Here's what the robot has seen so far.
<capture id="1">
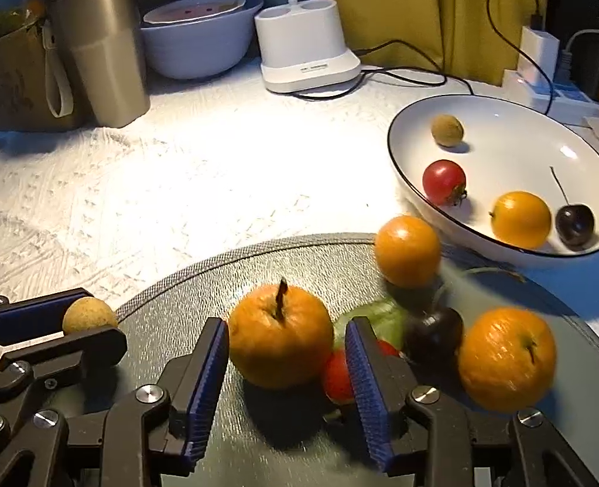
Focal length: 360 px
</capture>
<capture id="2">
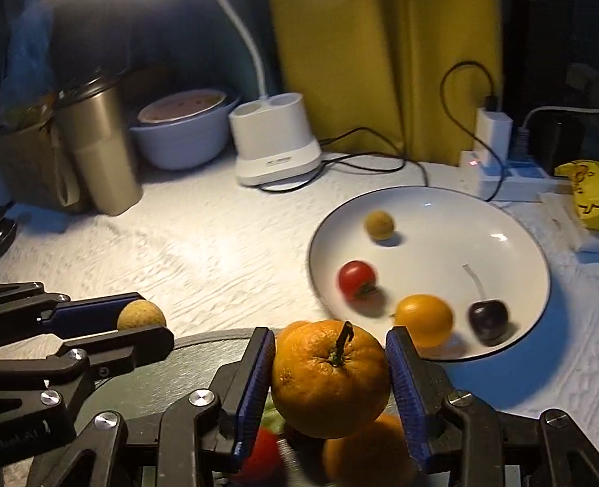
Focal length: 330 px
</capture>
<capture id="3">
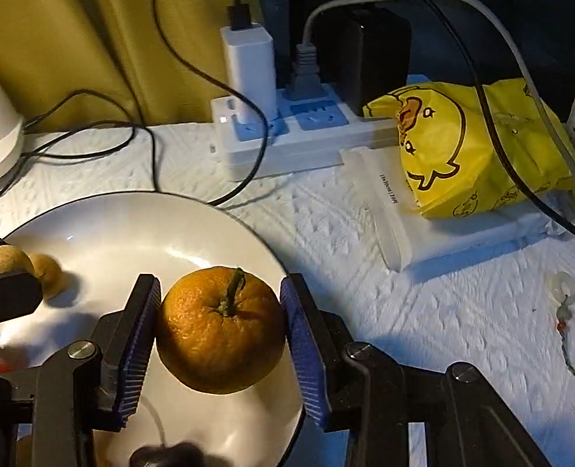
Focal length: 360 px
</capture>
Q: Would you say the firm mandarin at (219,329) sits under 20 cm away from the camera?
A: Yes
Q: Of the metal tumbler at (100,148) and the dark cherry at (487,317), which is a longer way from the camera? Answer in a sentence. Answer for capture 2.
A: For the metal tumbler at (100,148) versus the dark cherry at (487,317), the deeper object is the metal tumbler.
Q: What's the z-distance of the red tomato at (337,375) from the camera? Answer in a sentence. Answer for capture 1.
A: The range from the camera to the red tomato at (337,375) is 12.6 cm.
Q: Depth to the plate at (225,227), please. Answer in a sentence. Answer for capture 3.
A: The camera is separated from the plate at (225,227) by 16.7 cm.
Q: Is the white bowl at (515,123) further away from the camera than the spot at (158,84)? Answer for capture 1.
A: No
